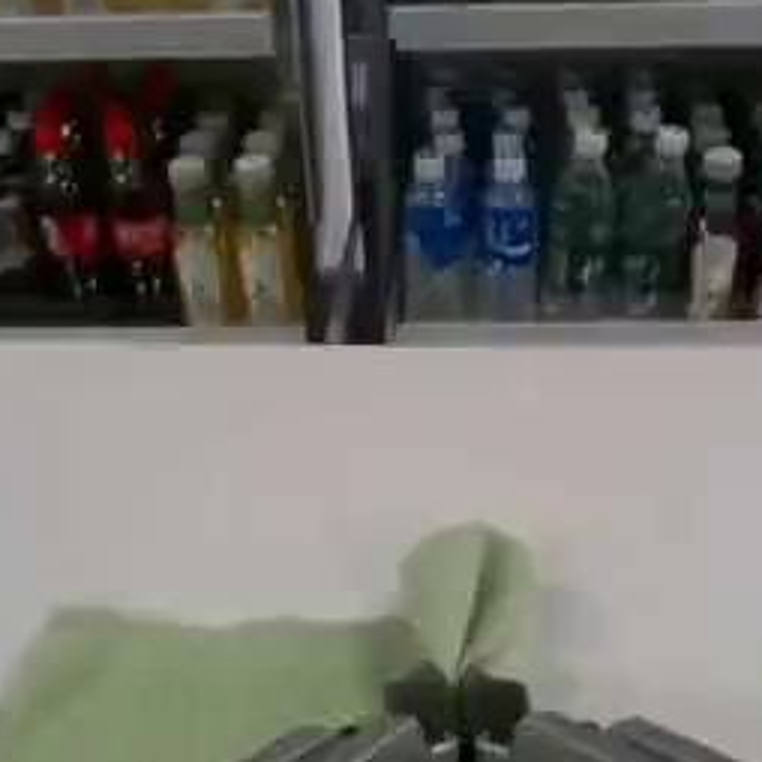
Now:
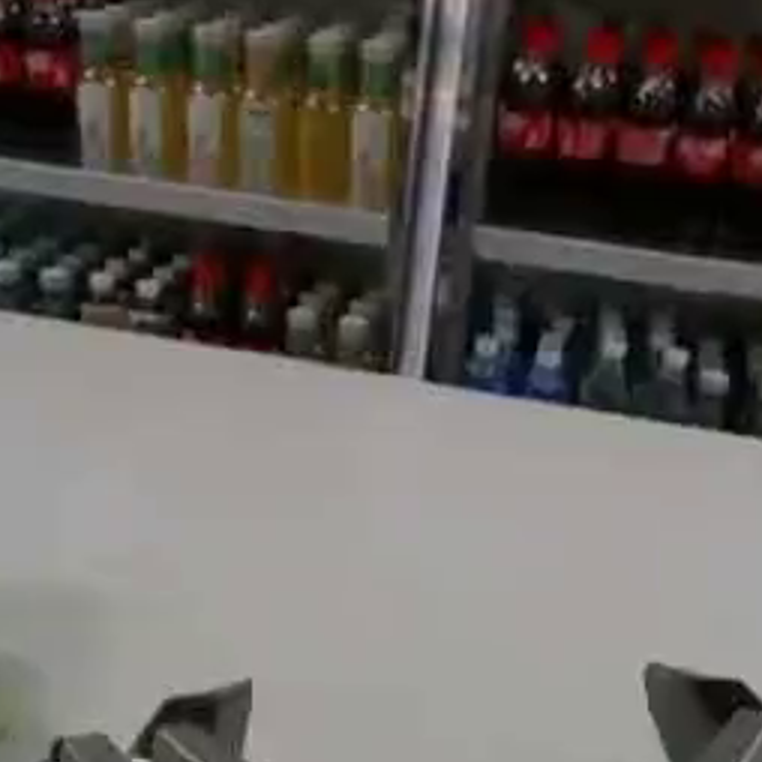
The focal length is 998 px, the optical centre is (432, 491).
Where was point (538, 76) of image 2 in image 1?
out of view
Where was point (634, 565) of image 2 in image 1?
out of view
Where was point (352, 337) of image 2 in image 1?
[255, 186]
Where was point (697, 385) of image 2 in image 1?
[702, 173]
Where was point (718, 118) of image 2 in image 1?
out of view
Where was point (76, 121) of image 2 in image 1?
out of view
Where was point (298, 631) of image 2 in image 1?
out of view
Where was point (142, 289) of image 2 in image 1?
out of view
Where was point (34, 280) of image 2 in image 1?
out of view
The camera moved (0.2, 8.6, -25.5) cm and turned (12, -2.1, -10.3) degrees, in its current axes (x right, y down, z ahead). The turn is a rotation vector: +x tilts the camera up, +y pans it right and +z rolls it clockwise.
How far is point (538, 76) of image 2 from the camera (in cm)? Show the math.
Same point in image 1: out of view, so can't triangulate
Depth by eye ≈ 119.5 cm
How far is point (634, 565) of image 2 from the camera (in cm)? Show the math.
Same point in image 1: out of view, so can't triangulate
Depth by eye ≈ 44.7 cm
